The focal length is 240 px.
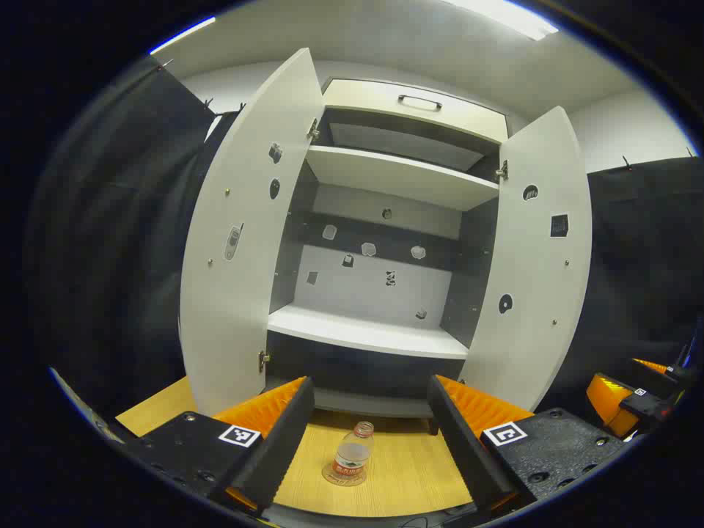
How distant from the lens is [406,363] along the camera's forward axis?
65.6cm

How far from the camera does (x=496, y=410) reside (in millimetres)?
79

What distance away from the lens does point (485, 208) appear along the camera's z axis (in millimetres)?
547

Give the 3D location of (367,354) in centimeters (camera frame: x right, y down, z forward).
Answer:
(4.4, 31.4, 66.6)

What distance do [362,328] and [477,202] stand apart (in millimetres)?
507

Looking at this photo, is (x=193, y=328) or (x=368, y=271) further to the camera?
(x=368, y=271)

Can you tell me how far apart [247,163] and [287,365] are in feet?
1.939

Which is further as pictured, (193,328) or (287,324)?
(287,324)

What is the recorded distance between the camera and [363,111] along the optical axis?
491 millimetres

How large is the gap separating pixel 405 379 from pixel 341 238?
548 mm

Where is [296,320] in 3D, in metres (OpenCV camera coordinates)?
(-0.134, 0.152, 0.533)

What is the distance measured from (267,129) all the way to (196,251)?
226 mm

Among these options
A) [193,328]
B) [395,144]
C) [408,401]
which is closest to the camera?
[193,328]

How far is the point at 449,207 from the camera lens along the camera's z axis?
27.35 inches

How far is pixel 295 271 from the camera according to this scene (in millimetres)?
696

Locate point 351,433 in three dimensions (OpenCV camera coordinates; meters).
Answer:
(-0.009, 0.318, 0.292)

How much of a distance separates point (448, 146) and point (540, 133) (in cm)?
32.4

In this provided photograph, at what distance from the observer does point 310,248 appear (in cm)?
74.0

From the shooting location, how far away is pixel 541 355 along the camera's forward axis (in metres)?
0.229

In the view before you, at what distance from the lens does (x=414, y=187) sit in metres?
0.609

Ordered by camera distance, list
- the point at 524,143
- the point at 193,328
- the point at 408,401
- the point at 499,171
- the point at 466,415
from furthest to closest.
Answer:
the point at 408,401 > the point at 499,171 > the point at 524,143 > the point at 193,328 > the point at 466,415

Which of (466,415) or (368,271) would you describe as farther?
(368,271)

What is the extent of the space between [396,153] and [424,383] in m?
0.864
